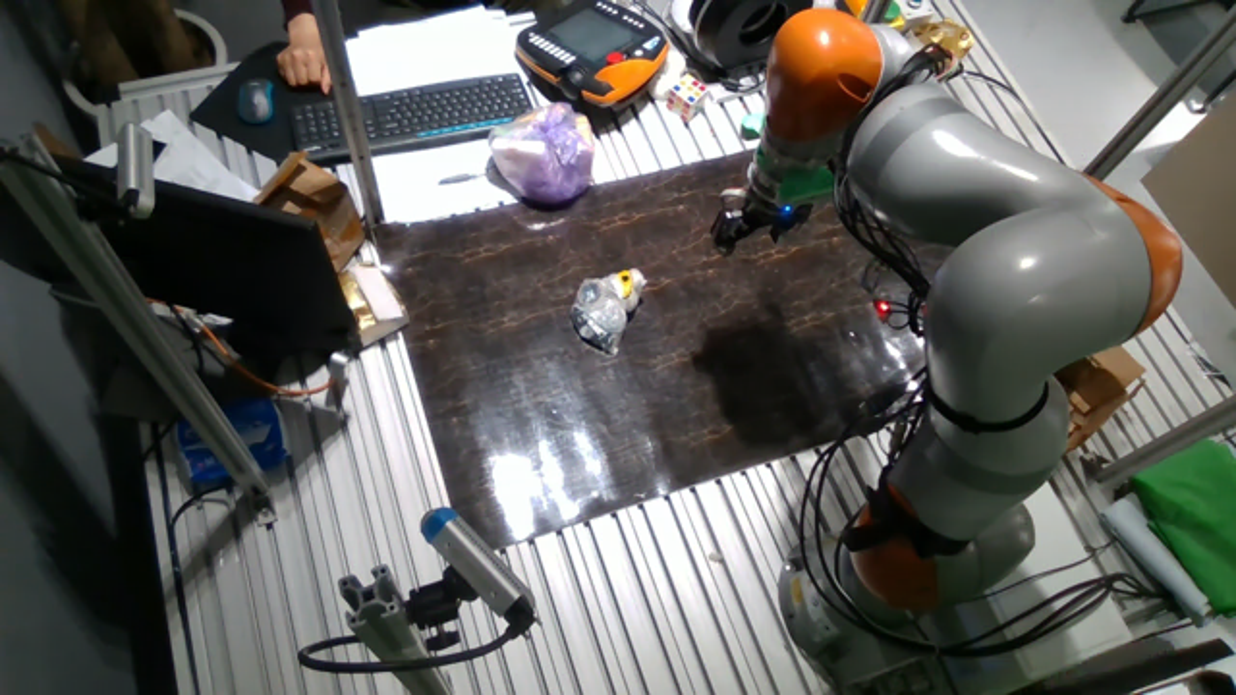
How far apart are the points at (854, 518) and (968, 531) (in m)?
0.135
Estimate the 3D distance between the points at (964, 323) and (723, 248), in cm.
61.1
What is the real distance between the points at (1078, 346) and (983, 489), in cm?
20.2
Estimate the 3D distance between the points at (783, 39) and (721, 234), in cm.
33.3
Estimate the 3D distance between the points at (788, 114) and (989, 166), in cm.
27.4
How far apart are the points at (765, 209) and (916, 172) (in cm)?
38.2
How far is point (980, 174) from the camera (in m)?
0.807
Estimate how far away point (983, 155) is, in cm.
81.0
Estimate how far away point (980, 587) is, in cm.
95.7
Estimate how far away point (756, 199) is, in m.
1.201
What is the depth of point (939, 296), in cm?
74.2
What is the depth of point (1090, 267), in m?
0.697
